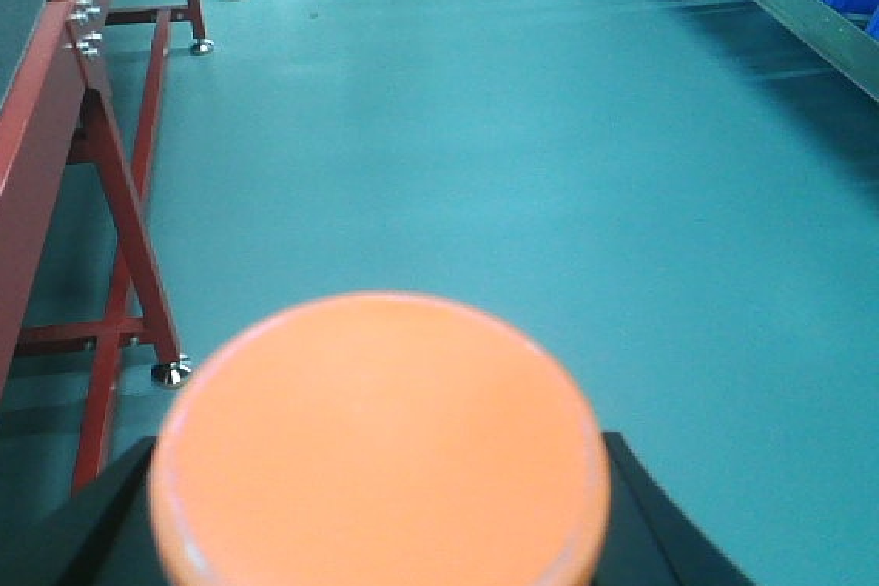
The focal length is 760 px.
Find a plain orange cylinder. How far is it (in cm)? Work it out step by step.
Location: (378, 469)
Edge pixels: (148, 481), (609, 481)
Size in the image = 609 - 148 = 461 px
Actual size ~ 4.9 cm
Distance from the camera = focal length * actual size / size in the image = 760 * 4.9 / 461 = 8.1 cm
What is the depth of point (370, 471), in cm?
8.2
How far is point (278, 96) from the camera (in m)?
2.241
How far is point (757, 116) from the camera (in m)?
2.019
